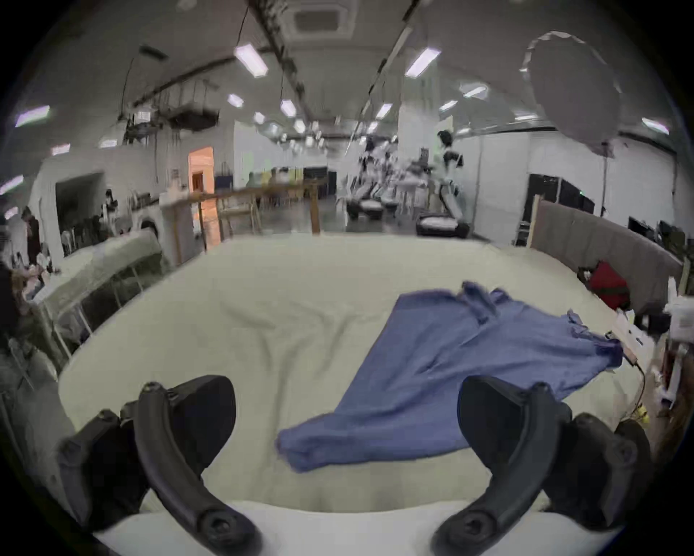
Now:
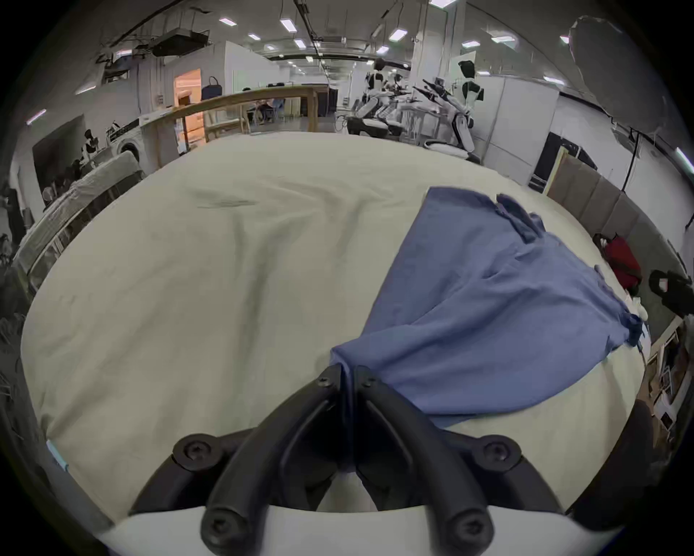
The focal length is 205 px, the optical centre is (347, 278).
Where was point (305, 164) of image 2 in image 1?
[302, 287]
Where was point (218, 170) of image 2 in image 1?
[238, 289]
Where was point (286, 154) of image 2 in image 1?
[288, 274]
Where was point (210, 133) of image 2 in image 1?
[223, 220]
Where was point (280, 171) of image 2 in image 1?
[284, 297]
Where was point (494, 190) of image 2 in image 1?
[461, 276]
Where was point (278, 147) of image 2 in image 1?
[282, 263]
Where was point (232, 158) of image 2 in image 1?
[248, 275]
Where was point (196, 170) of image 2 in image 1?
[220, 284]
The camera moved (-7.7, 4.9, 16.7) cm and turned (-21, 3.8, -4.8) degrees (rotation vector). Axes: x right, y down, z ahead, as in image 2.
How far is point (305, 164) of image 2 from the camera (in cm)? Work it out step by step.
Same point in image 1: (302, 287)
Lens distortion: too large to triangulate
Depth ≈ 40.8 cm
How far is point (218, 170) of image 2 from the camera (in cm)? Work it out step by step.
Same point in image 1: (238, 289)
Lens distortion: too large to triangulate
Depth ≈ 38.7 cm
